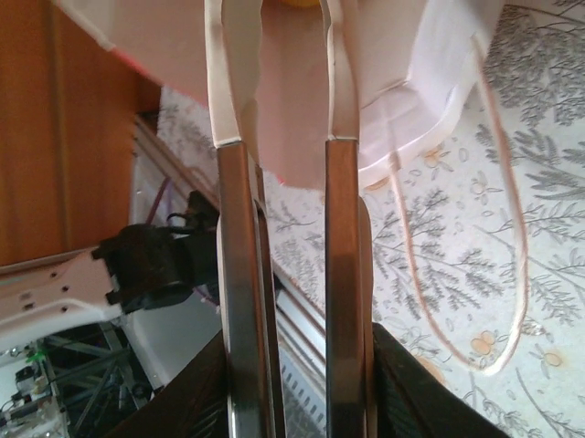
What distance separates the spot at pixel [174, 253] from the camera in metres? Roughly is fine. Return JSON.

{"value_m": 0.38}

The spot at pixel [555, 286] — depth in metres? Roughly is fine. Return JSON.

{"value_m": 0.21}

The spot at pixel [143, 204] further away than the spot at pixel [373, 151]? Return JSON.

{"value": true}

From where this photo was taken, how far away is the spot at pixel [99, 305] in metres? Roughly is fine. Return JSON.

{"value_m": 0.33}

What's the camera's distance to the spot at pixel [446, 159] in metres? Roughly is fine. Return JSON.

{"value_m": 0.24}

camera to the spot at pixel [505, 140] distance pls
[metres] Roughly is fine. Return JSON.

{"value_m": 0.22}

What's the as-the-crow-flies distance from the spot at pixel [143, 204] to the spot at pixel [174, 253] in metres? Roughly is fine. Return JSON.

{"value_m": 0.32}

